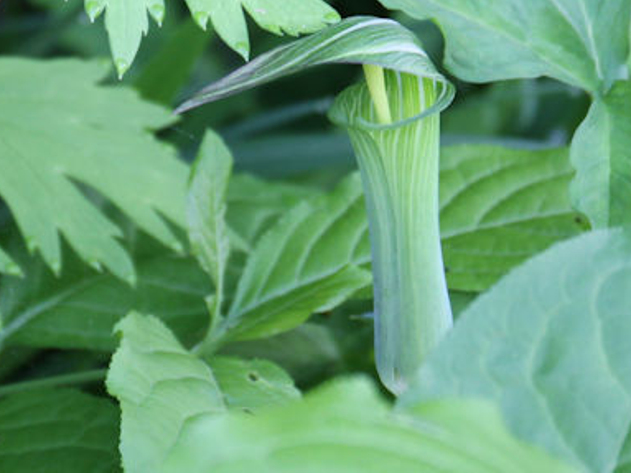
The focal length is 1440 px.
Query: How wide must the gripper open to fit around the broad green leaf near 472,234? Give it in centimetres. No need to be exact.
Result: It measures about 4 cm.
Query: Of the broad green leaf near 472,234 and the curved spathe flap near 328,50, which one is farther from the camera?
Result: The broad green leaf is more distant.
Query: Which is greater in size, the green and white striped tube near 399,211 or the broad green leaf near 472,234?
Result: The broad green leaf is larger.
